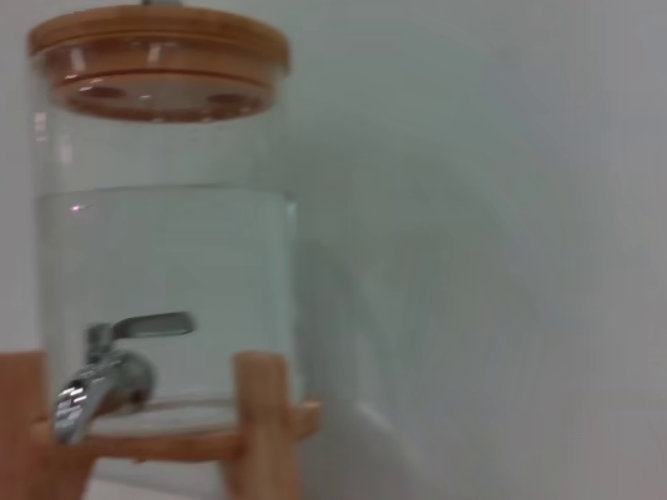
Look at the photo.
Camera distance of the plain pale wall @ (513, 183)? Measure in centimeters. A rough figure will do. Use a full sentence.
The estimated depth of the plain pale wall @ (513, 183) from the camera is 47 cm.

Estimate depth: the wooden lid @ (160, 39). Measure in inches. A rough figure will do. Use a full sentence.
From the lens, the wooden lid @ (160, 39) is about 15 in away.

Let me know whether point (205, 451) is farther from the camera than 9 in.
yes

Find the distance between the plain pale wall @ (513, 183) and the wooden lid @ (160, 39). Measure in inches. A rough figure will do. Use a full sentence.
The Euclidean distance from the plain pale wall @ (513, 183) to the wooden lid @ (160, 39) measures 9 in.

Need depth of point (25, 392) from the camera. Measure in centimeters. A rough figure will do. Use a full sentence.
In camera coordinates, point (25, 392) has a depth of 44 cm.

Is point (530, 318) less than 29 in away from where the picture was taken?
yes

